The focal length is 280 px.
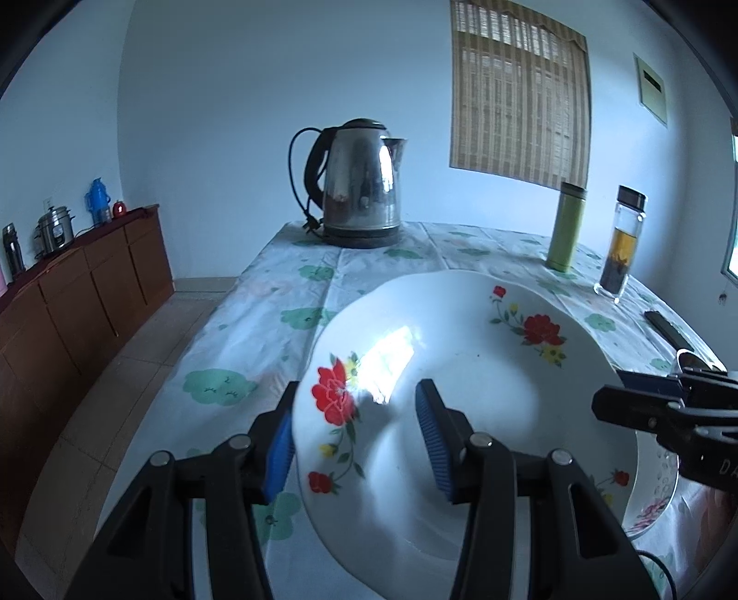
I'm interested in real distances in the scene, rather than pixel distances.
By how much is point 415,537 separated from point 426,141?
1835mm

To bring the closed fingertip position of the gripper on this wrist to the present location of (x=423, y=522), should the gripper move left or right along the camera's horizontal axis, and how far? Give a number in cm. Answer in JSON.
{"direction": "right", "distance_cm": 2.6}

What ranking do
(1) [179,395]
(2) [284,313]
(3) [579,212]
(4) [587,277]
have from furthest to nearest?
(4) [587,277] > (3) [579,212] > (2) [284,313] > (1) [179,395]

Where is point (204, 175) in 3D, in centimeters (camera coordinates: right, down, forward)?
(-108.1, -97.4, 156.2)

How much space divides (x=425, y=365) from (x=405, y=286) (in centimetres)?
4.2

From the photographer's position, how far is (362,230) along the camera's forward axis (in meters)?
0.501

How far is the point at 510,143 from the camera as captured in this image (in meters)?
1.428

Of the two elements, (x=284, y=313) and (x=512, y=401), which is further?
(x=284, y=313)

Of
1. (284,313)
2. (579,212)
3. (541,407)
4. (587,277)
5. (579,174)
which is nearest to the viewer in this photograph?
(541,407)

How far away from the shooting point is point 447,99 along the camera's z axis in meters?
1.296

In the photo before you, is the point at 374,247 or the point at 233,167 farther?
the point at 233,167

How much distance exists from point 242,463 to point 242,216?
197.7cm

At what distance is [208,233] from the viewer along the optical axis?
5.890 ft

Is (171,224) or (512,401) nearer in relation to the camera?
(512,401)

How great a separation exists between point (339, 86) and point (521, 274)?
160.1 centimetres

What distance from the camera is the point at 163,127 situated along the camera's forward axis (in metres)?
1.323

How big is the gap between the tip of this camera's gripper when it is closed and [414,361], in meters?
0.032

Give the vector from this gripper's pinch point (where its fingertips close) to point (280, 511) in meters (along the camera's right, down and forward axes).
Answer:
(-0.047, 0.080, 0.002)

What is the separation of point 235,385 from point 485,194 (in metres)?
1.891

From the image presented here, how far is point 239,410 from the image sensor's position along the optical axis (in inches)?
7.72

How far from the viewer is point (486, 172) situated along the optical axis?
5.118 ft

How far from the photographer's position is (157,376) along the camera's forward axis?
1225 millimetres

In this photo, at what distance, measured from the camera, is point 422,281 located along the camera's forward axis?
14.8 centimetres

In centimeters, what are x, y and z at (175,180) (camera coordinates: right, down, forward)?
(-135.0, -99.0, 156.3)

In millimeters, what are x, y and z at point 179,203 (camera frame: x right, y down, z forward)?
(-1343, -831, 1662)

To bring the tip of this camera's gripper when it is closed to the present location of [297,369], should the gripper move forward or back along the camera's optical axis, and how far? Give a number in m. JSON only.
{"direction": "forward", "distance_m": 0.104}

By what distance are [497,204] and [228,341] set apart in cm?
190.7
